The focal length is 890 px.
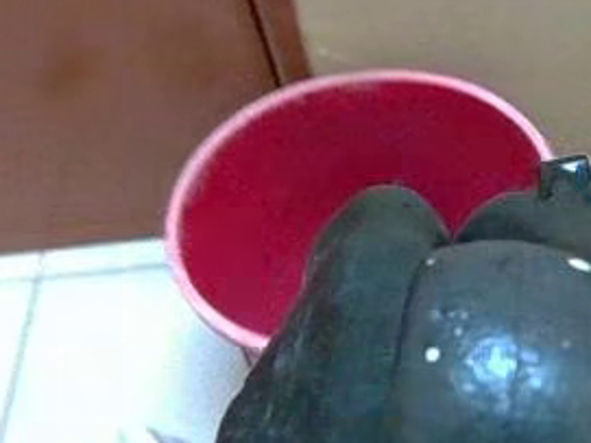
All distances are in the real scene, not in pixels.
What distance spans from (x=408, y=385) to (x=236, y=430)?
1.5 centimetres

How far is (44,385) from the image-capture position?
0.959 metres

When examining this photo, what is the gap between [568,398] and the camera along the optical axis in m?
0.056

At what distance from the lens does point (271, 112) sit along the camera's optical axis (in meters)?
0.739

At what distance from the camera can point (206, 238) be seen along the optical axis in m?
0.740

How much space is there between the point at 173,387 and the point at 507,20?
489 millimetres

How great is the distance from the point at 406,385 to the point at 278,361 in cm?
1.3

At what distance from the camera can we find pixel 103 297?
1.001m

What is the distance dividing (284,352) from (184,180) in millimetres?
665

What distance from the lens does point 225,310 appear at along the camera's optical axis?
0.715m

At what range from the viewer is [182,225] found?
71.3 centimetres

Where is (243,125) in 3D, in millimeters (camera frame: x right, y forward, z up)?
(-42, 738, 80)

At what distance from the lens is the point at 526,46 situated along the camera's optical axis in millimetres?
759

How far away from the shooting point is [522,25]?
0.739 meters

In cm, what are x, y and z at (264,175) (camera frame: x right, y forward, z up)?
(-2.5, 77.9, 4.1)

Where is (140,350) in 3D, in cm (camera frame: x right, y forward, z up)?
(-15.7, 95.6, -13.1)
